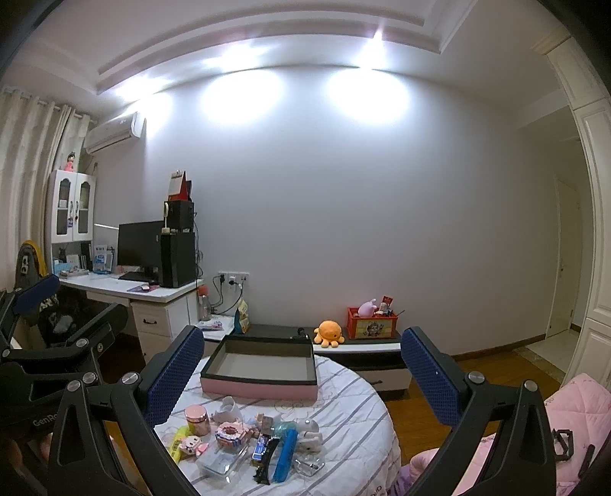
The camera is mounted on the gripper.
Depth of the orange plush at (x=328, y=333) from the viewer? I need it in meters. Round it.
1.39 meters
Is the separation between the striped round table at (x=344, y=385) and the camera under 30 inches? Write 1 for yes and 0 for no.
1
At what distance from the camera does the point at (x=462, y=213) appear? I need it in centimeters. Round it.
156 centimeters
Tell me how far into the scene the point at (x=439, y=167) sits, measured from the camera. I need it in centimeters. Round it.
153 centimeters
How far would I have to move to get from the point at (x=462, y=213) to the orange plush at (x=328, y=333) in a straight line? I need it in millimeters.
1424 millimeters
